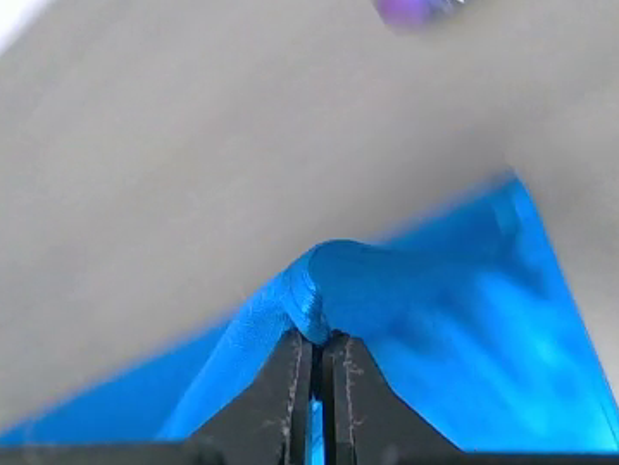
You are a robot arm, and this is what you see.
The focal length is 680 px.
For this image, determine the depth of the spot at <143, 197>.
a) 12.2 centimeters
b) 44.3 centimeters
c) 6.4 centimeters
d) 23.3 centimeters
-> b
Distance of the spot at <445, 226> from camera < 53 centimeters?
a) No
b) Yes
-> b
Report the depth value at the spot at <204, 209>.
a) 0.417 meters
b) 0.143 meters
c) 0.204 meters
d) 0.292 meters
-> a
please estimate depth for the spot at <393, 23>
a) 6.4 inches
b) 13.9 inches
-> b
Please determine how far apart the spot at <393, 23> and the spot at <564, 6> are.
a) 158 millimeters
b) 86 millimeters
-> b
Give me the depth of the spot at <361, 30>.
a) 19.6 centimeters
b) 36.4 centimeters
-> b
